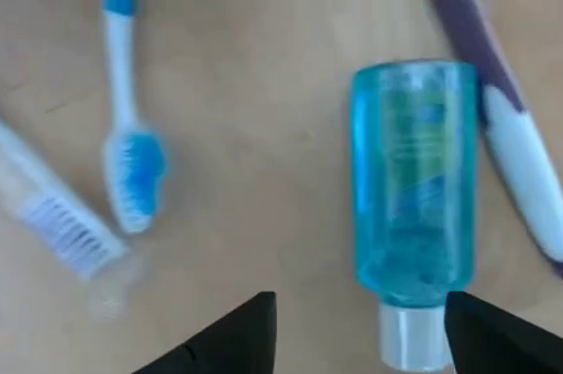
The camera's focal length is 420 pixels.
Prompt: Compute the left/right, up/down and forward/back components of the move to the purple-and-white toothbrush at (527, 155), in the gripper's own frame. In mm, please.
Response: The gripper should go 53 millimetres right, 34 millimetres up and 33 millimetres forward.

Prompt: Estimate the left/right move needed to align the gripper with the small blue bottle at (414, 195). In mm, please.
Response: Maybe 15 millimetres right.

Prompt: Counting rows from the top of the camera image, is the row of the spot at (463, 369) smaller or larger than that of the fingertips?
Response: The row number is larger for the spot at (463, 369).

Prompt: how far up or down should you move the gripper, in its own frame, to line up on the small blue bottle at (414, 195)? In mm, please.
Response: The gripper's vertical error to the small blue bottle at (414, 195), expressed in its own frame, is 25 millimetres up.

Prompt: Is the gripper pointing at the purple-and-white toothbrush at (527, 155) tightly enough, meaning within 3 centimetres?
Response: no

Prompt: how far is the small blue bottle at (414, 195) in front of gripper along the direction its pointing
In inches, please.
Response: The small blue bottle at (414, 195): 0.7 inches.

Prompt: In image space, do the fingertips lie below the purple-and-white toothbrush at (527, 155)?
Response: Yes.

